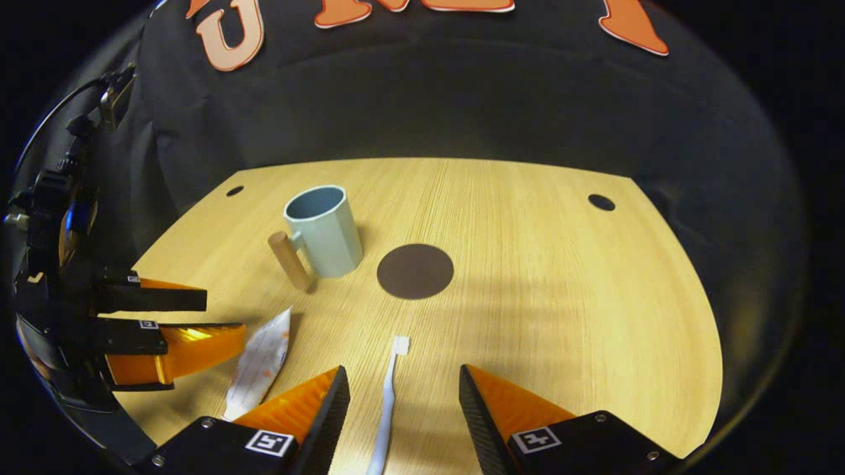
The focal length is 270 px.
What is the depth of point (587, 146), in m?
0.400
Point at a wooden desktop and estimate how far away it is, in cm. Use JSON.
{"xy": [582, 314], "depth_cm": 23.7}
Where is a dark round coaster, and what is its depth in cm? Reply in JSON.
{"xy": [415, 271], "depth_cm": 31.8}
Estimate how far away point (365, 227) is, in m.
0.391
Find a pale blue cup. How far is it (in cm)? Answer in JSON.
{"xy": [323, 229], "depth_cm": 27.2}
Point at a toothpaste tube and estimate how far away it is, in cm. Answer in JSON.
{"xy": [258, 361], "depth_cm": 23.4}
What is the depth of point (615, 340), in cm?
20.6
